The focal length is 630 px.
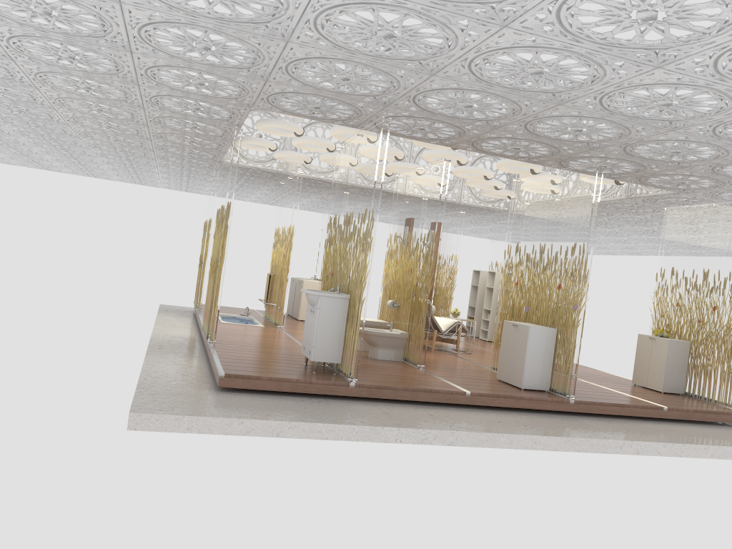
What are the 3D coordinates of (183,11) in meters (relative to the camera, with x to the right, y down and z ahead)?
(-1.33, -1.91, 4.62)

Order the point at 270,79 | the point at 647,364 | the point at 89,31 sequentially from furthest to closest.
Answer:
the point at 647,364 → the point at 270,79 → the point at 89,31

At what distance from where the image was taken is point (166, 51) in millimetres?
5613

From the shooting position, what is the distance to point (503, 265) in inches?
338

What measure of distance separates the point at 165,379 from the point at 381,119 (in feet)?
10.6

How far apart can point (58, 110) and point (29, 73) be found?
1.94 m

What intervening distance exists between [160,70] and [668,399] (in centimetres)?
704

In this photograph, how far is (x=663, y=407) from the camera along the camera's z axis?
7242 mm

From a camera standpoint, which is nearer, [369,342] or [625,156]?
[625,156]

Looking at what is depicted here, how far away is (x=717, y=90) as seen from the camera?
4.81 meters

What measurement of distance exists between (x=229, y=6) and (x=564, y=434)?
15.0 ft

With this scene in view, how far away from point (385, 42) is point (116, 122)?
5.93 m

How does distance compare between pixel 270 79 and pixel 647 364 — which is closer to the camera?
pixel 270 79

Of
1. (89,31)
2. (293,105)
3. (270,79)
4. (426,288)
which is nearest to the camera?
(89,31)

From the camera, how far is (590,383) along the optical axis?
27.9ft

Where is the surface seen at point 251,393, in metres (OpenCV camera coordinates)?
(-1.06, 1.10, 5.87)

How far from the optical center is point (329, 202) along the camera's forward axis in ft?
44.5

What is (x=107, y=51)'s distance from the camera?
5.86 metres

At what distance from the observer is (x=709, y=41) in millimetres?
3985

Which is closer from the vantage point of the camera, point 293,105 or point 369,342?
point 293,105

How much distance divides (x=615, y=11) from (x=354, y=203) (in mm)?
3508

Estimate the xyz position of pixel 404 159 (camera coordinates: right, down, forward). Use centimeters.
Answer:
(80, -236, 1297)

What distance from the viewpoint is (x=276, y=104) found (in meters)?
6.99
